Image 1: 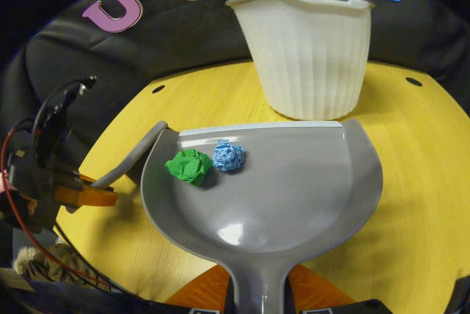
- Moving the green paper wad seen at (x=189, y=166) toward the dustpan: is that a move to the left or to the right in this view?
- right
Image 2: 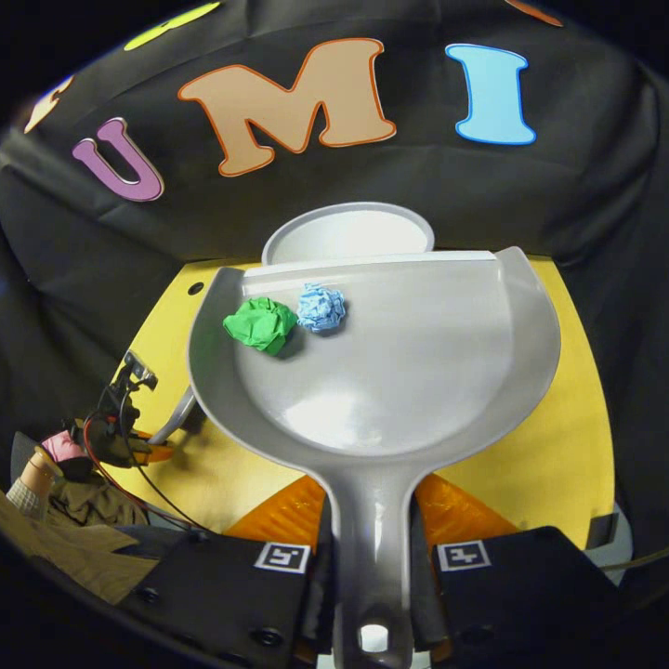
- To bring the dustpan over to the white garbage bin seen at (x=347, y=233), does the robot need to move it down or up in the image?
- up
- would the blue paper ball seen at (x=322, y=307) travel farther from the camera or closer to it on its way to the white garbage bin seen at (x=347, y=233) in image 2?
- farther
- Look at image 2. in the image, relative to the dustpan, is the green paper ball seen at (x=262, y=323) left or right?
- left
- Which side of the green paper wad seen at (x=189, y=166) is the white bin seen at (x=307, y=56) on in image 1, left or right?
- right
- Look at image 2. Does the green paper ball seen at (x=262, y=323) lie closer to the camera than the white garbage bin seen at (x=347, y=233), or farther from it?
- closer
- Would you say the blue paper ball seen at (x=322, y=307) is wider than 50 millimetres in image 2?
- no
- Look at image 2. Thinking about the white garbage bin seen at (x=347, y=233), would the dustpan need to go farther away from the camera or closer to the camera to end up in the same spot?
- farther
